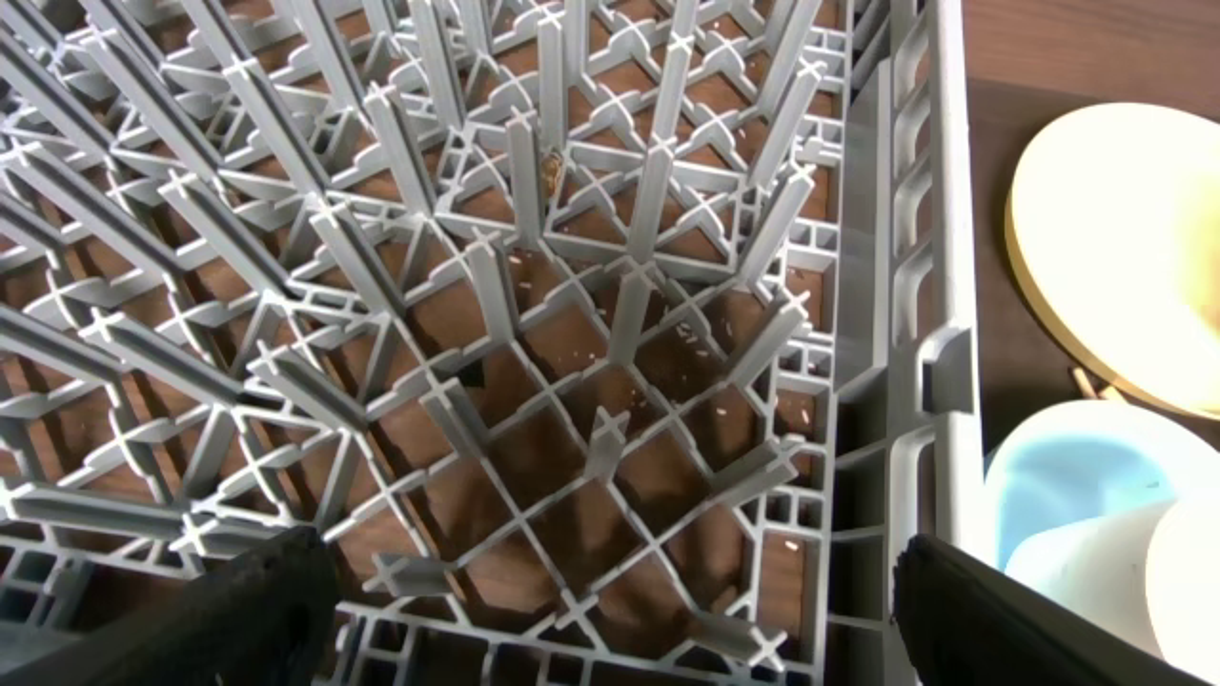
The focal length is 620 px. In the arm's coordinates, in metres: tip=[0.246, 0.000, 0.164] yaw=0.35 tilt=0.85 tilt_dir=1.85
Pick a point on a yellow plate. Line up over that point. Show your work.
Yellow plate: pixel (1112, 225)
Going straight down, the gripper lands at: (577, 586)
Gap right in the image ≈ 0.284 m
Gap up in the image ≈ 0.186 m
Image right, in the arm's axes = (cos(yaw), sin(yaw)) = (cos(0.35), sin(0.35)) = (0.939, 0.343)
Image up, in the arm's axes = (-sin(yaw), cos(yaw)) = (-0.343, 0.939)
Move = gap right * image right + gap up * image up = 0.284 * (0.939, 0.343) + 0.186 * (-0.343, 0.939) = (0.203, 0.272) m
New position = tip + move = (0.246, 0.000) + (0.203, 0.272) = (0.449, 0.272) m
Length of the move = sqrt(0.203^2 + 0.272^2) = 0.339 m
Lined up before the move (within 0.02 m)? 0.339 >= 0.02, so no
